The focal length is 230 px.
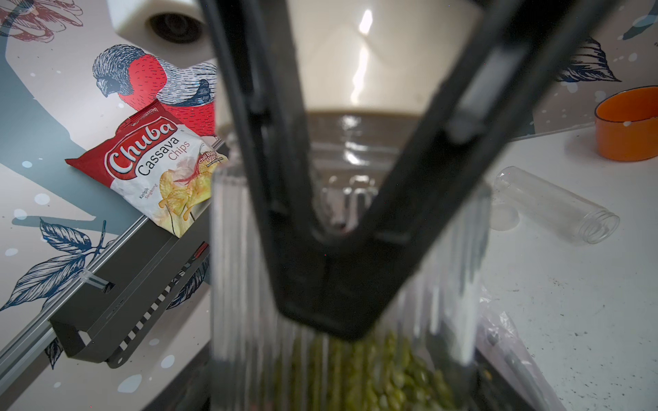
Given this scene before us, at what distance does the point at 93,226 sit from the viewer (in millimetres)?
422

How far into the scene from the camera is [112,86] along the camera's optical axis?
1.480 feet

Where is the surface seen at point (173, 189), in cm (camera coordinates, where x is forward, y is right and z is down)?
(41.8, -27.8, -2.0)

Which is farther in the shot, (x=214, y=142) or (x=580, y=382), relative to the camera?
(x=214, y=142)

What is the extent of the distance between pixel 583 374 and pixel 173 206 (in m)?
0.643

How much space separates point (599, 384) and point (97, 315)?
71.6cm

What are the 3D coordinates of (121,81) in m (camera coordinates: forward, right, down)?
(0.461, -0.412, -0.223)

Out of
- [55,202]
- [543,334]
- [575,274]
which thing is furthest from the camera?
[55,202]

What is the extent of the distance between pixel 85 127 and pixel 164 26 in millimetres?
512

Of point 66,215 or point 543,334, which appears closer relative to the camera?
point 543,334

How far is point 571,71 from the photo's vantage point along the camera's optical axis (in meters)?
0.503

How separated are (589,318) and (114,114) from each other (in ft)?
2.782

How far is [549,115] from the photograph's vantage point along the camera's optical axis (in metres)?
0.577

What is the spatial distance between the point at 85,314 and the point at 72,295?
0.118 feet

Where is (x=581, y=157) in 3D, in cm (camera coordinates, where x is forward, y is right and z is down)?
(46.2, 50.9, -8.1)

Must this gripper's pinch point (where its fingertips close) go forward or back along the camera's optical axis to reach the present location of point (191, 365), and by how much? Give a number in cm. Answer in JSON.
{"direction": "back", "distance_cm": 3.0}

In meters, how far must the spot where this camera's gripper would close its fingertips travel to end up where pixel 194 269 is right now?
0.377

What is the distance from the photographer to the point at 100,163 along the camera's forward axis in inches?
15.46

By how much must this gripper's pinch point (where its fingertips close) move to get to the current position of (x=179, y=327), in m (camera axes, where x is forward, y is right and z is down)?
(0.404, -0.321, 0.207)

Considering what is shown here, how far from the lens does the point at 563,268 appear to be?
14.45 inches

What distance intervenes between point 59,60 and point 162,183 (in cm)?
26.9

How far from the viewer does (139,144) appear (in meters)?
0.415

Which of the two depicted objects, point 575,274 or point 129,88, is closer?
point 575,274

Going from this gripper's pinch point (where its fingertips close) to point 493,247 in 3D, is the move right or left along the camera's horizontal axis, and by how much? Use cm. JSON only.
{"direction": "right", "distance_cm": 32.3}

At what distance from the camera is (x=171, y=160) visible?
42.5cm

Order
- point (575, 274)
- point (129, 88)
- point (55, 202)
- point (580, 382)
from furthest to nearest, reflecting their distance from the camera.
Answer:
point (129, 88), point (55, 202), point (575, 274), point (580, 382)

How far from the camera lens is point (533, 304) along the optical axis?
36.1 cm
